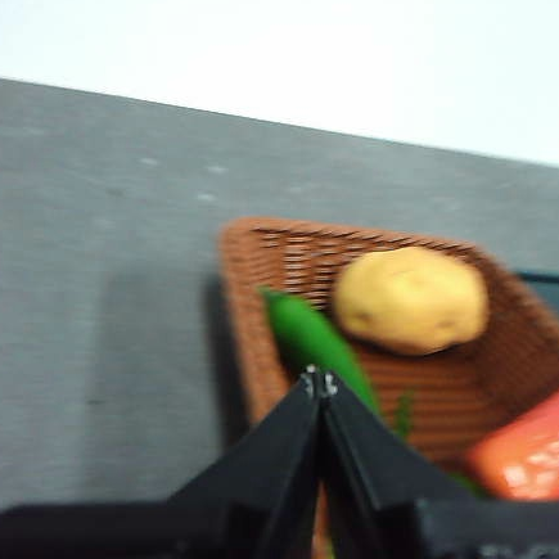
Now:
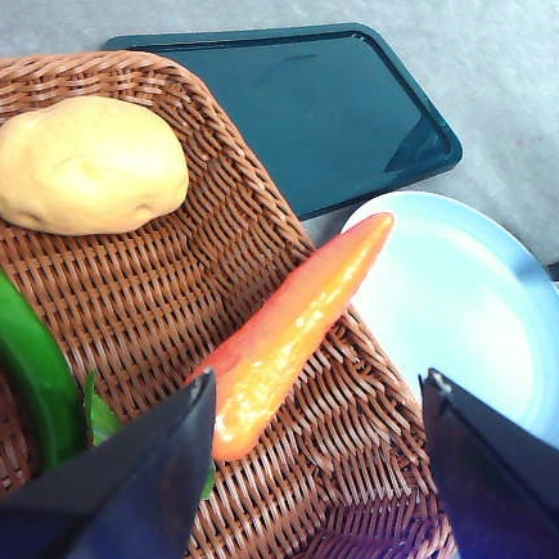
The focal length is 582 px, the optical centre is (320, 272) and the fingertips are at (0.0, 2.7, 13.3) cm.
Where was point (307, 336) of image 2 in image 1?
out of view
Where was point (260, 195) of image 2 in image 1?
[546, 332]
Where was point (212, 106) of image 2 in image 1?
[504, 273]
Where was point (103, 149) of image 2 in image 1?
[424, 271]
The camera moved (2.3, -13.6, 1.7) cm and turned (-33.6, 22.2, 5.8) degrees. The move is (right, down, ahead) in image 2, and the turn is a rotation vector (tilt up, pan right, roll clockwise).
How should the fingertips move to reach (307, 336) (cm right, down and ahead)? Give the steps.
In image 1: out of view, so can't triangulate
Depth ≈ 26.0 cm
Right of the camera = (x − centre x) × depth / focal length = (307 − 320) × 26.0 / 582 = -0.6 cm
Down from the camera = (y − centre y) × depth / focal length = (336 − 272) × 26.0 / 582 = 2.9 cm
Offset = (right, down, depth) − fingertips = (-0.6, 2.9, 26.0) − (0.0, 2.7, 13.3) = (-0.6, 0.2, 12.7) cm
Between the fingers? no
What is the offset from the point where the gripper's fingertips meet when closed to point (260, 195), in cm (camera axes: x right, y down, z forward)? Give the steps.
In image 1: (546, 332)
Lens distortion: small
Without the rotation = (546, 332) rotated by (33.6, -22.2, -5.8) degrees = (303, -43)
Parallax in y = -43 − 195 = -238 px
Pixels from centre = -43 − 272 = -315 px
Depth = (focal length × move down − pixels from centre × move ahead) / parallax = (582 × (-13.6) − (-315) × 1.7) / (-238) = (-7915.2 − (-535.5)) / (-238) = -7379.7 / (-238) = 31.0 cm
Right of the camera = (x − centre x) × depth / focal length = (260 − 320) × 31.0 / 582 = -3.2 cm
Down from the camera = (y − centre y) × depth / focal length = (195 − 272) × 31.0 / 582 = -4.1 cm
Offset = (right, down, depth) − fingertips = (-3.2, -4.1, 31.0) − (0.0, 2.7, 13.3) = (-3.2, -6.8, 17.7) cm
Between the fingers? no
